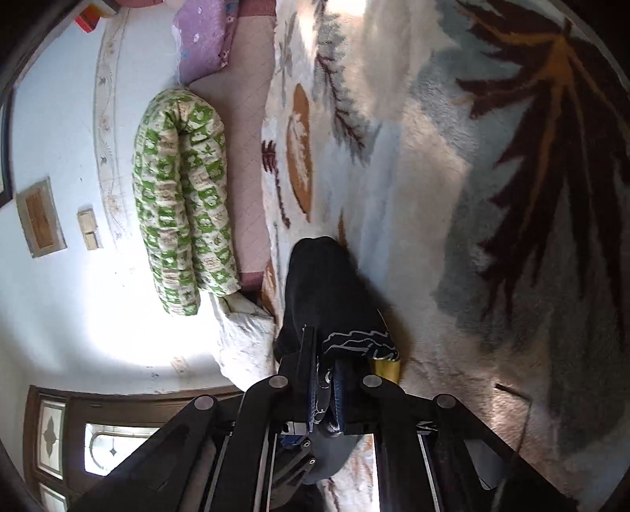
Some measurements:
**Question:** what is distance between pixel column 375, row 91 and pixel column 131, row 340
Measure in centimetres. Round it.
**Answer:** 143 centimetres

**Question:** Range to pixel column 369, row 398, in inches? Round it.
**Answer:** 3 inches

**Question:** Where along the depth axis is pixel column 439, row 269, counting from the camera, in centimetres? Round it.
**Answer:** 9 centimetres

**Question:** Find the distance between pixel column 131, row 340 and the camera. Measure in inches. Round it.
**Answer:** 38 inches

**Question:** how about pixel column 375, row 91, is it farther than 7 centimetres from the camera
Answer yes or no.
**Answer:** Yes

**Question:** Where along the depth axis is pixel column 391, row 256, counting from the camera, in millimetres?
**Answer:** 122 millimetres

